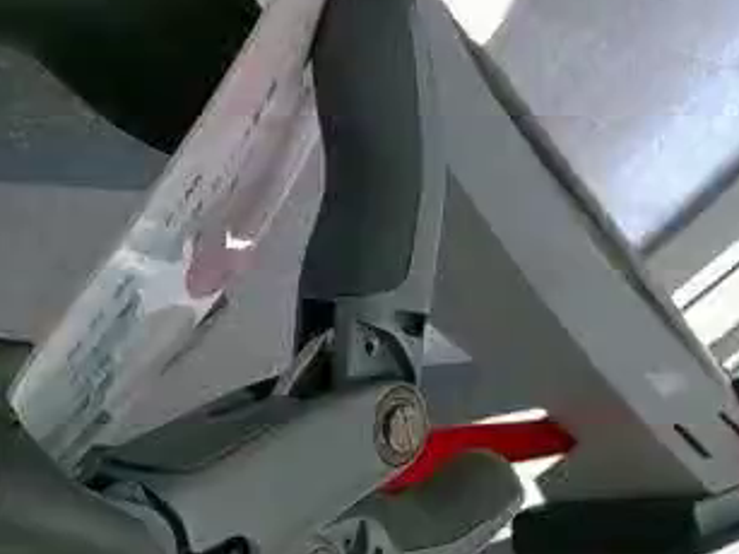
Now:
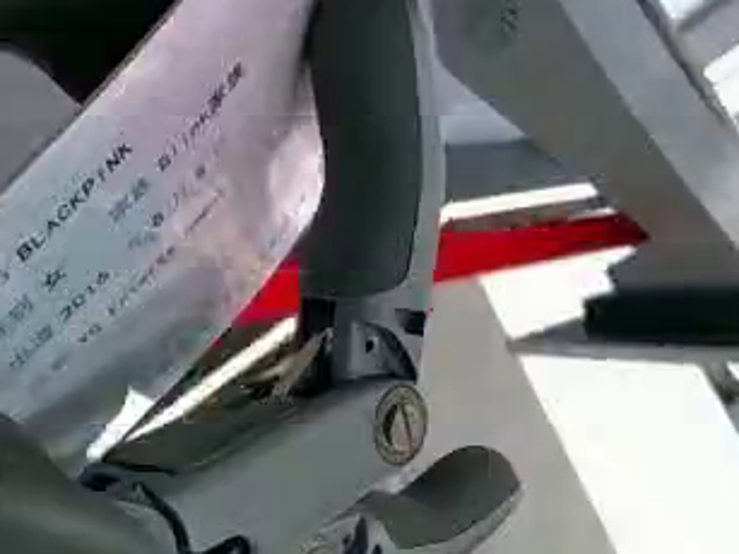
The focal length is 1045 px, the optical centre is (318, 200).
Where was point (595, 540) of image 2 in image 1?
out of view
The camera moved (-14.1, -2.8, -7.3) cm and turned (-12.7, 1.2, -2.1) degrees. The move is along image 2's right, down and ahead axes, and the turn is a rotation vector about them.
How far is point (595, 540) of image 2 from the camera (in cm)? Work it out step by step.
Same point in image 1: out of view, so can't triangulate
Depth ≈ 297.7 cm
